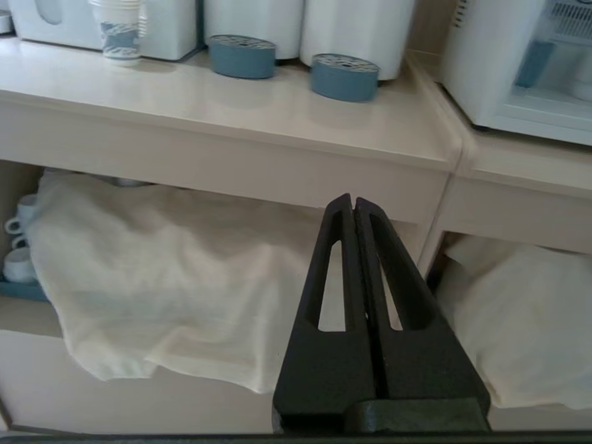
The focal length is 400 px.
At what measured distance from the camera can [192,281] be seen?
79.8 cm

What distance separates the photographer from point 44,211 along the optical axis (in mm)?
843

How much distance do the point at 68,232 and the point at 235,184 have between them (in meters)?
0.451

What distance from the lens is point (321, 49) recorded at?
75.1 cm

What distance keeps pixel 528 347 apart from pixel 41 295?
101.1 centimetres

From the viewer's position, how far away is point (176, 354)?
80.0cm

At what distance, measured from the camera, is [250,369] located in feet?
2.594

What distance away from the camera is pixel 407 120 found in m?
0.625

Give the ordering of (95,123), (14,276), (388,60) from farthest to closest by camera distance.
(14,276) > (388,60) > (95,123)

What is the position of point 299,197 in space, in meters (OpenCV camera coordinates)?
(0.006, -0.036, 0.567)

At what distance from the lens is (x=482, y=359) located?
2.632 feet

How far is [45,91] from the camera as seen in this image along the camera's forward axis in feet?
1.769

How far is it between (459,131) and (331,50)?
0.326 m

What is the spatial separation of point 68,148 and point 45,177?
395mm

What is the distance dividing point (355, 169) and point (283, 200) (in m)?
0.111

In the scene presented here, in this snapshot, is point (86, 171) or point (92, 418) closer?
point (86, 171)

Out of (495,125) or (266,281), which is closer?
(495,125)

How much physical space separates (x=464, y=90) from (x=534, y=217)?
263 mm

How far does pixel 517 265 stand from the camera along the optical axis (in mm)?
711

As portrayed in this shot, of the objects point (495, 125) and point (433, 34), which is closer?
point (495, 125)

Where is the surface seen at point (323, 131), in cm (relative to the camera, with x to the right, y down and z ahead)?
(3.8, -12.3, 54.5)

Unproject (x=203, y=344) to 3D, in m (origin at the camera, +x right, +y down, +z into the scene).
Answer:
(-0.183, 0.243, 0.809)

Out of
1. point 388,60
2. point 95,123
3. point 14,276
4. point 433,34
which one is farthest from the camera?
point 433,34
